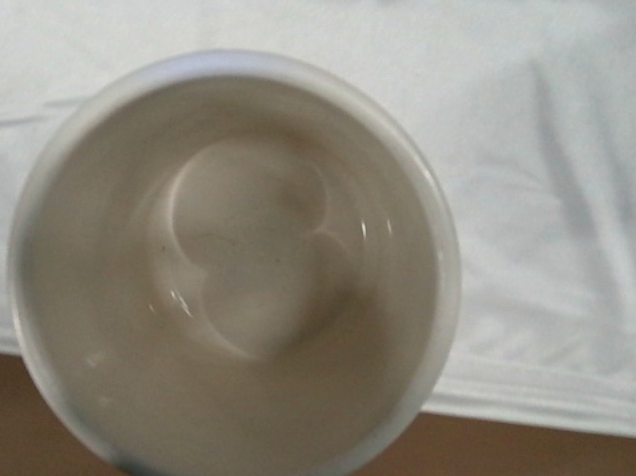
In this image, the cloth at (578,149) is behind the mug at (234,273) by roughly 0.18m.
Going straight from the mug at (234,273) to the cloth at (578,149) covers 0.28m.
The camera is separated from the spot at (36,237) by 0.11m.
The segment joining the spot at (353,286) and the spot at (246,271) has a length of 0.04m.
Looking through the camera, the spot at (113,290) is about 0.15m away.
